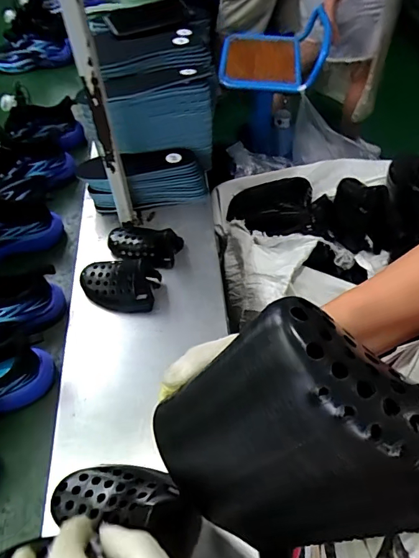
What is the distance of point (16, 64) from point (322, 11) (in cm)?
103.8

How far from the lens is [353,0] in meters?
1.455

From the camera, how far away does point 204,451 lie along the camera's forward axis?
0.979ft

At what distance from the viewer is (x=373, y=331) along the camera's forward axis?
34.2cm

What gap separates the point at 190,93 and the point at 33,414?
55.5 cm

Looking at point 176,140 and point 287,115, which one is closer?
point 176,140

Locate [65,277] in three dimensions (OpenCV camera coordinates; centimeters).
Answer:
(-24.2, -0.3, 71.7)

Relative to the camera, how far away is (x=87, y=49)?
1.621 feet

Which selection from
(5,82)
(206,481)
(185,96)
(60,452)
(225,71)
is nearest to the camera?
(206,481)

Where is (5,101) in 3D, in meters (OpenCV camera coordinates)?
(-0.390, -0.339, 0.813)

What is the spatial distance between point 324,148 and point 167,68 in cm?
83.1

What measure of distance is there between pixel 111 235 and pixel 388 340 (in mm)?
497

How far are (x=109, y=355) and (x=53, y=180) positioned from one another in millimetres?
390

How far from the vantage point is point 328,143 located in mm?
1418

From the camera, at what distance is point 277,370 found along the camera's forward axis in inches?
8.54

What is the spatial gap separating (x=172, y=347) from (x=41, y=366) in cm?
18.0

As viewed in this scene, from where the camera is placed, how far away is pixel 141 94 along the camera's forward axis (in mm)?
672

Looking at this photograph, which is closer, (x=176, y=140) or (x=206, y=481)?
(x=206, y=481)

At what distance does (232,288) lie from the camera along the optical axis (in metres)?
0.858

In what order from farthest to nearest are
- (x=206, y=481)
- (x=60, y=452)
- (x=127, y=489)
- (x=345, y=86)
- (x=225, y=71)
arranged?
(x=345, y=86), (x=225, y=71), (x=60, y=452), (x=127, y=489), (x=206, y=481)

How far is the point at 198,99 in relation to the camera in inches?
28.72

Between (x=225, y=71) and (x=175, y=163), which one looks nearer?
(x=175, y=163)

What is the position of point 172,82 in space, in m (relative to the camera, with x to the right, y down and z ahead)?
(-0.060, -0.318, 0.691)
